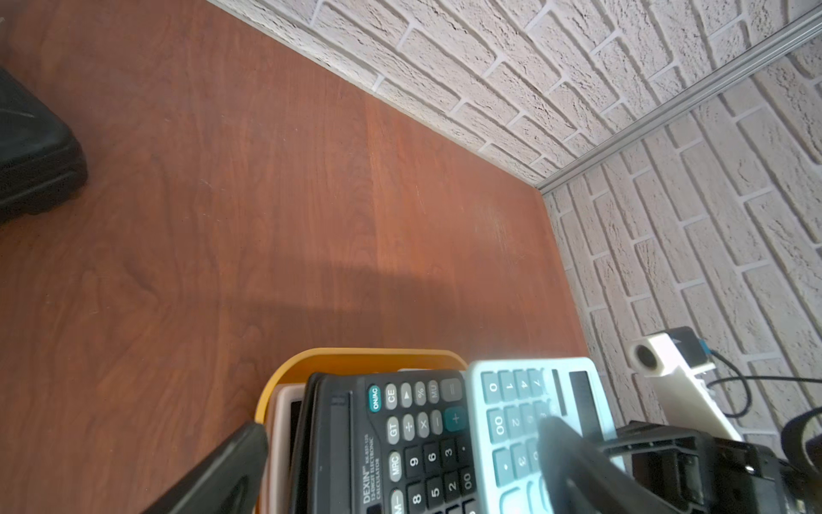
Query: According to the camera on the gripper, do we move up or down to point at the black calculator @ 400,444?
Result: down
